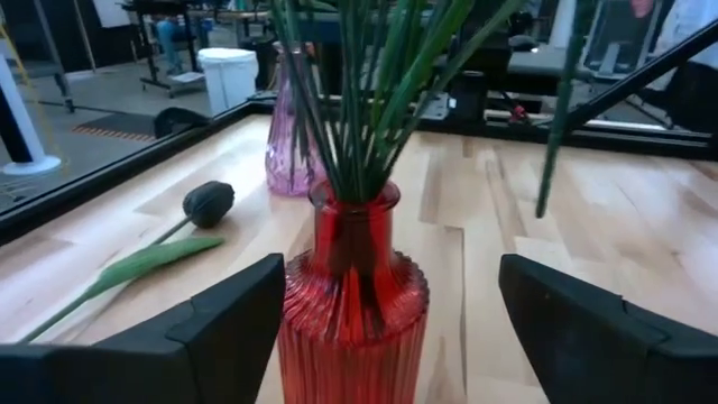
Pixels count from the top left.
For the TCP to aim directly at the red vase at [357, 290], the required in-plane correction is 1.2 cm to the left and 1.0 cm down.
The distance from the camera to the red vase at [357, 290] comes out to 11.7 cm.
